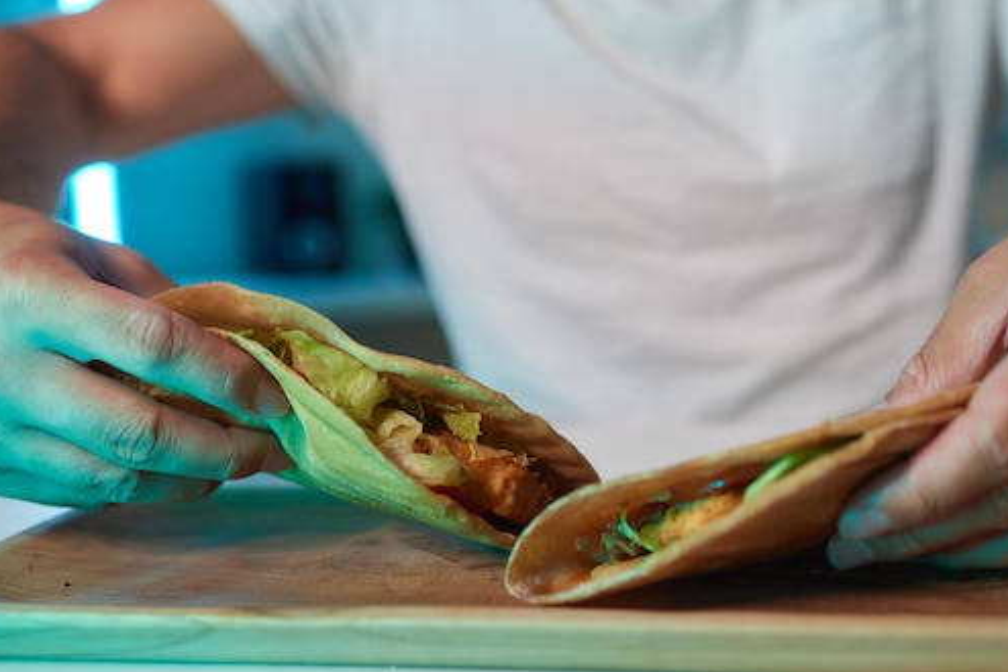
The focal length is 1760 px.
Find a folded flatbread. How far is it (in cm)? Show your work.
Pixel: (717, 505)
Opposite edges: (505, 579), (970, 395)
Span in the image = √((970 - 505)² + (579 - 395)²) = 500 px
Actual span ≈ 15.5 cm
Depth = focal length · actual span / span in the image = 1760 · 15.5 / 500 = 54.6 cm
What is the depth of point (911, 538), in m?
0.54
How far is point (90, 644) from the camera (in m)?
0.54
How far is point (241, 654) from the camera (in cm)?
53.6
